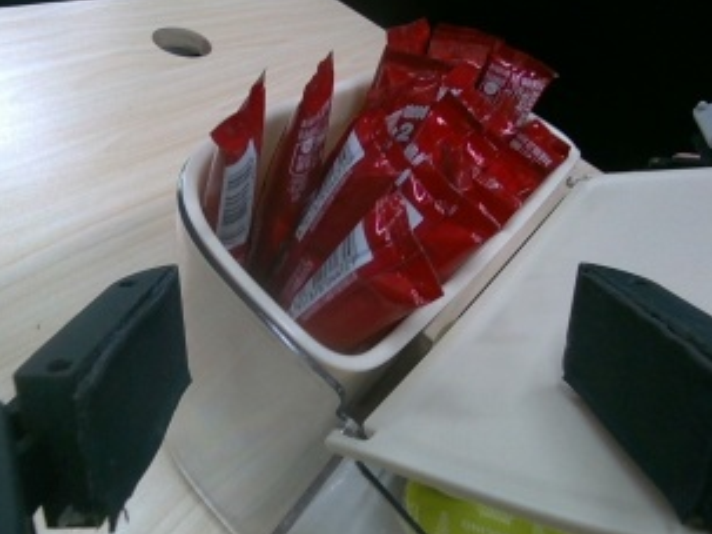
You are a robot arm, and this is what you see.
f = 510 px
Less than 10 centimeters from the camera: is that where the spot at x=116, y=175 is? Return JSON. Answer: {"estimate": false}
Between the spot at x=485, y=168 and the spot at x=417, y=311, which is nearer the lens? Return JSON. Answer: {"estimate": "spot at x=417, y=311"}
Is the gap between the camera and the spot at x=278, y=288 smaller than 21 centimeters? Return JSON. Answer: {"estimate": true}
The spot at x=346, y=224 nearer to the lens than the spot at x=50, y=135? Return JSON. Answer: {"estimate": true}
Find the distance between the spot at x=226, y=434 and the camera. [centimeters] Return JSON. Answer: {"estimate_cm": 15.2}
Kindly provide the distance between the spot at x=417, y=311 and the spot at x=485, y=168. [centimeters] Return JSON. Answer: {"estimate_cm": 6.2}
